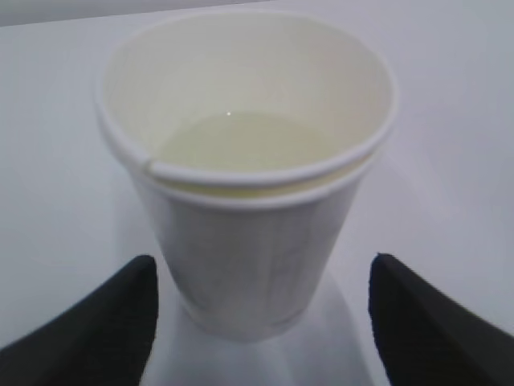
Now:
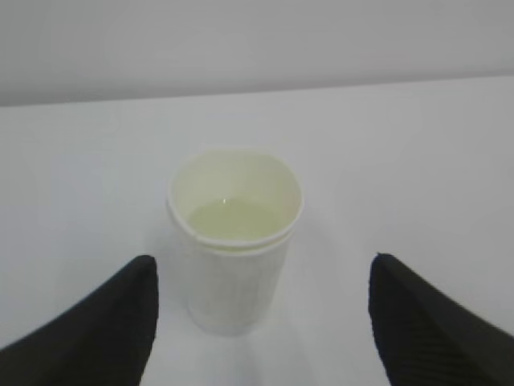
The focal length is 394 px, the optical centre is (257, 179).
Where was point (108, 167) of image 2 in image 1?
[67, 95]
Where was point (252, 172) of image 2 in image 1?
[279, 54]
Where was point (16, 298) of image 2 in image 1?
out of view
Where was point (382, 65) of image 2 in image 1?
out of view
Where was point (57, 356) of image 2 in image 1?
on the gripper
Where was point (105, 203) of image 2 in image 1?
[60, 143]
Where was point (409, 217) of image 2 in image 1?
[507, 142]
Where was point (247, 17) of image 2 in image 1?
out of view
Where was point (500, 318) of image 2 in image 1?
out of view
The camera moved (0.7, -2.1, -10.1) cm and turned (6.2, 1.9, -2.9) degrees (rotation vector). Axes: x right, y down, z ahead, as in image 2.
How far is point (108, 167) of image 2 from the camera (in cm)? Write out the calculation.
Same point in image 1: (67, 95)
Lens distortion: small
Without the rotation = (67, 95) rotated by (-6.2, -1.9, 2.9) degrees = (58, 128)
Parallax in x = 58 − 108 = -50 px
Pixels from centre = 58 − 257 = -199 px
Depth = (focal length × move right − pixels from centre × move ahead) / parallax = (394 × 0.7 − (-199) × (-10.1)) / (-50) = (275.8 − 2009.9) / (-50) = -1734.1 / (-50) = 34.7 cm
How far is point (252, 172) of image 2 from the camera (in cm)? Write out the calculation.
Same point in image 1: (279, 54)
Lens distortion: small
Without the rotation = (279, 54) rotated by (-6.2, -1.9, 2.9) degrees = (271, 101)
Parallax in y = 101 − 172 = -71 px
Pixels from centre = 101 − 179 = -78 px
Depth = (focal length × move down − pixels from centre × move ahead) / parallax = (394 × (-2.1) − (-78) × (-10.1)) / (-71) = (-827.4 − 787.8) / (-71) = -1615.2 / (-71) = 22.7 cm
